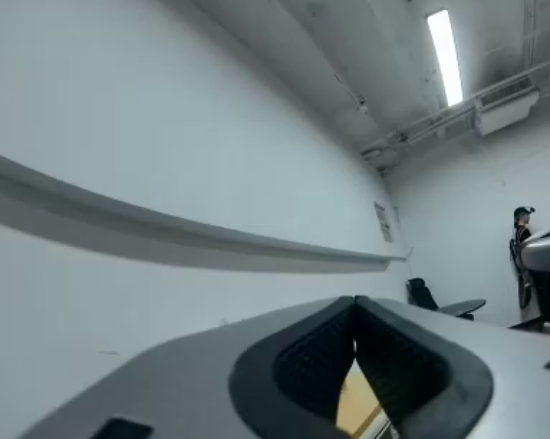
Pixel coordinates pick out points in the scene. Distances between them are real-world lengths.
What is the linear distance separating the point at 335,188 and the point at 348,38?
1559 millimetres

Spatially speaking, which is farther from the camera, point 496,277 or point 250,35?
point 496,277

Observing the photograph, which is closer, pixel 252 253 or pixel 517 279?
pixel 252 253

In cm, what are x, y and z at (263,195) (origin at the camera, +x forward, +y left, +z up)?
(128.2, 6.9, 13.6)

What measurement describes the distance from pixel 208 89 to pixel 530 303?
3.989 m

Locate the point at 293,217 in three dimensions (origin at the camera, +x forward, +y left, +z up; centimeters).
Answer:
(140.4, -11.7, 1.3)

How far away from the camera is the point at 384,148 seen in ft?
9.690

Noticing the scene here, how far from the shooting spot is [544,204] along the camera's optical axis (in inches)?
56.54

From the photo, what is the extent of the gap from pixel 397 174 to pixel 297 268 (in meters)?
2.999

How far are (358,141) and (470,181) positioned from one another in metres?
1.907

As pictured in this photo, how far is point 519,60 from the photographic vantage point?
46.59 inches

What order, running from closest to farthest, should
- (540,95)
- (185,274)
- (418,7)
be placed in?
(185,274) < (418,7) < (540,95)

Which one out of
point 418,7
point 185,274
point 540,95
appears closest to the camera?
point 185,274

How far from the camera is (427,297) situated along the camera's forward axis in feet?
8.028

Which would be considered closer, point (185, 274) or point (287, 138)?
point (185, 274)

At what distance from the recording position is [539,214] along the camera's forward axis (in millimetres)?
1502

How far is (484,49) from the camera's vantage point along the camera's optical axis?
1276 millimetres

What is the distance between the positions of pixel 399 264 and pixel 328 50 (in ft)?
9.583

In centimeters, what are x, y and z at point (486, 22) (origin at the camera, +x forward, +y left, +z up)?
(99.9, -209.6, 217.0)

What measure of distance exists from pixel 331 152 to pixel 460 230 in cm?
228.8

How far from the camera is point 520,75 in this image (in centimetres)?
114.2

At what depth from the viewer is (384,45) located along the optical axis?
1.619 metres

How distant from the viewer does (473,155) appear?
2346 millimetres
